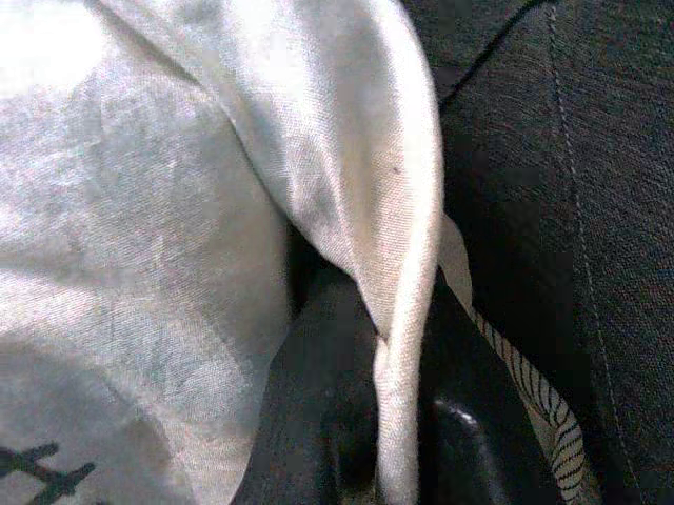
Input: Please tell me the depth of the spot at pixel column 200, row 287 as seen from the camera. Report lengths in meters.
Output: around 0.071 meters
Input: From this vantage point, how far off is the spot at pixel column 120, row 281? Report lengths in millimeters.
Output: around 71 millimeters
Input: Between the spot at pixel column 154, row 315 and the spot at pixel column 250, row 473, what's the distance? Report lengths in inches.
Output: around 1.2 inches
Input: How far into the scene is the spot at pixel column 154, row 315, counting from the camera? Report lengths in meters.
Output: around 0.073 meters
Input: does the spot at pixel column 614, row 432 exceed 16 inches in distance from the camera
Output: nope
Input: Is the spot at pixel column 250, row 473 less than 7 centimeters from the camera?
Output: yep
